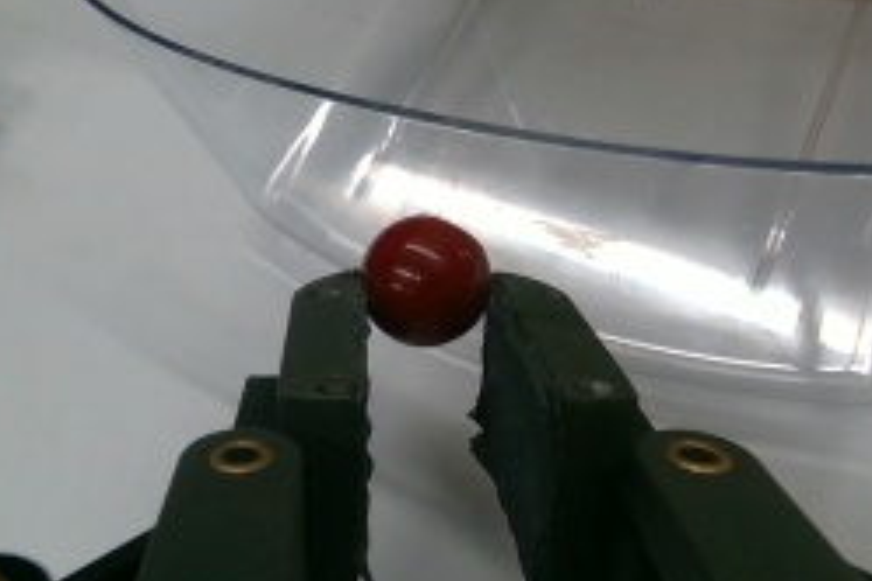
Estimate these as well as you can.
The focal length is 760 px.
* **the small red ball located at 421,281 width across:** 15 mm
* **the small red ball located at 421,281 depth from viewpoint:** 89 mm
